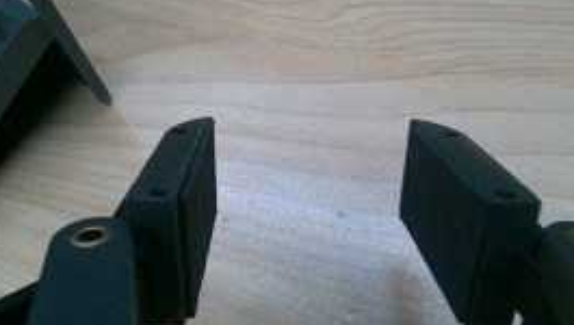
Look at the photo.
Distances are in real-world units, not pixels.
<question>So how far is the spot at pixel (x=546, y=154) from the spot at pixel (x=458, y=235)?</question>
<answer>Roughly 7.1 centimeters.</answer>
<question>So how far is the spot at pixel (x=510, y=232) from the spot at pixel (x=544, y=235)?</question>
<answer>Roughly 0.5 centimeters.</answer>
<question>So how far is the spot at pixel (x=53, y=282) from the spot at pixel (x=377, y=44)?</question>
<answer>Roughly 13.7 centimeters.</answer>
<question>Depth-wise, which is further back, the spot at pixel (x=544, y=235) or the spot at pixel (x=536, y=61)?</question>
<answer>Farther: the spot at pixel (x=536, y=61)</answer>
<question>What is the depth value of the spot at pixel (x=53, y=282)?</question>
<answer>Roughly 6.0 centimeters from the viewpoint.</answer>
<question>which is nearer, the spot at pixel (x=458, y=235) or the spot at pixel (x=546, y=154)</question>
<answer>Should be the spot at pixel (x=458, y=235).</answer>
